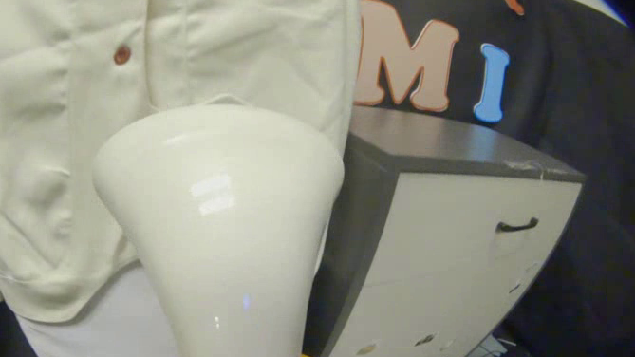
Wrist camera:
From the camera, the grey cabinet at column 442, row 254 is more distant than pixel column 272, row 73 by 5 inches.
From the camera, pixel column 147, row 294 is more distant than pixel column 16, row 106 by 3 inches.
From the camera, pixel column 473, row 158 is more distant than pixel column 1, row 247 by 6 inches.
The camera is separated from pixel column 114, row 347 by 9 inches.
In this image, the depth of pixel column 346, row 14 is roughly 10 inches.
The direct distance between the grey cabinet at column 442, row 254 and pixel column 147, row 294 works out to 13 inches.
